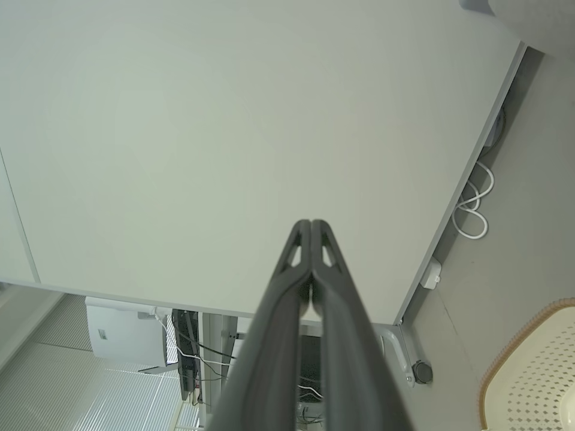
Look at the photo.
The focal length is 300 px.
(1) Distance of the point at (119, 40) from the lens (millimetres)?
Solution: 610 mm
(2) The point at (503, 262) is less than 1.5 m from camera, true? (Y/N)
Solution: Y
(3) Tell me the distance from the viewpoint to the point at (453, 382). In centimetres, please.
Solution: 74.3 cm
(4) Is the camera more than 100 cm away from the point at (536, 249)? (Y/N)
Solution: N
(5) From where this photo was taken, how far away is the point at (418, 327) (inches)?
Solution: 37.9 in
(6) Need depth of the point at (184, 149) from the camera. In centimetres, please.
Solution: 72.2 cm
